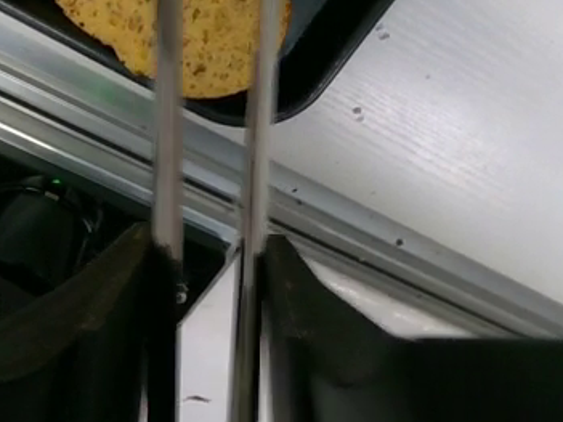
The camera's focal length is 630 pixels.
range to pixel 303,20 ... 0.272 metres.
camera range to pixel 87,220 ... 0.317 metres.
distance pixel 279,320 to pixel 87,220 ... 0.246 metres.
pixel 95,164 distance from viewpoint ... 0.317 metres.
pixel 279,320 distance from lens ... 0.092 metres.
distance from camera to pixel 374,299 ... 0.378 metres.
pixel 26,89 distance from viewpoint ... 0.301 metres.
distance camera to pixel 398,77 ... 0.293 metres.
